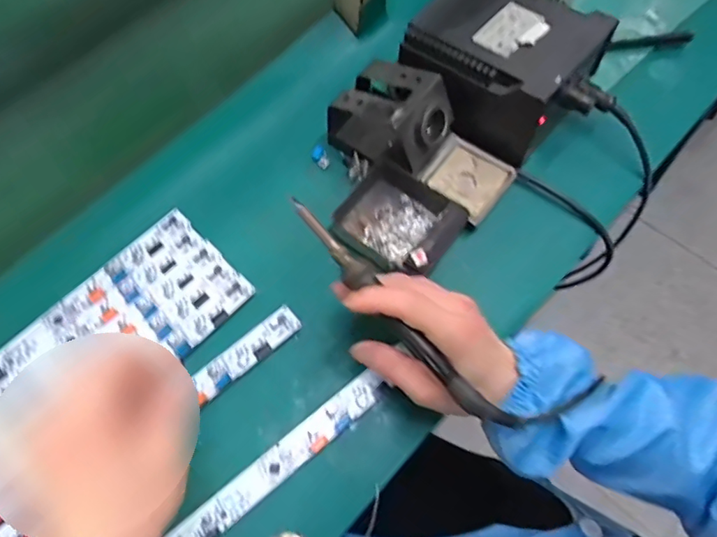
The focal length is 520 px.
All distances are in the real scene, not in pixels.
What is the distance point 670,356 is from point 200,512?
1150 millimetres

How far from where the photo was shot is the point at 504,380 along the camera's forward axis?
1.179 ft

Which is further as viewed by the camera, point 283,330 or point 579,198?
point 579,198

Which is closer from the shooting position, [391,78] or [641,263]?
[391,78]

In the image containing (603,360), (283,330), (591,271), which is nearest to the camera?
(283,330)

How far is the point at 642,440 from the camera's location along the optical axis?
0.377 m

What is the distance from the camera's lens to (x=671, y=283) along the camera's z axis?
4.100ft

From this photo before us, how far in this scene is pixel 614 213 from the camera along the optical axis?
1.851 ft

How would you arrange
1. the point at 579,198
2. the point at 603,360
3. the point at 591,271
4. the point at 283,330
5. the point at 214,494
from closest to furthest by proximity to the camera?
the point at 214,494
the point at 283,330
the point at 591,271
the point at 579,198
the point at 603,360

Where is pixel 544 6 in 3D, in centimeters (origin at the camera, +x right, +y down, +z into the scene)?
(15.2, -21.6, 44.7)

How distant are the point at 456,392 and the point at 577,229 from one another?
0.229m

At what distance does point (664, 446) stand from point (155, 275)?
0.399m

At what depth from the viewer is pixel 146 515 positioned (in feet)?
0.827

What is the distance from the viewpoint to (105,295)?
412 millimetres

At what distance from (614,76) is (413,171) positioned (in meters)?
0.292

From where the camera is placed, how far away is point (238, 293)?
42.1 centimetres

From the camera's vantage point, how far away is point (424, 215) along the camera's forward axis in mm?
465

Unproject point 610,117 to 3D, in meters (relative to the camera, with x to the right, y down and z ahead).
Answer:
(0.219, -0.132, 0.479)

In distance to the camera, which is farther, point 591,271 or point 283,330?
point 591,271

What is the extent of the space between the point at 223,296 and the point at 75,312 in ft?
0.394

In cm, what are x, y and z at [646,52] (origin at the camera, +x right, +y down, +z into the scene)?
(27.5, -20.8, 53.0)

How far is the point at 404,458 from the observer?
39.7cm

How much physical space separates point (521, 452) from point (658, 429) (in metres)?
0.095
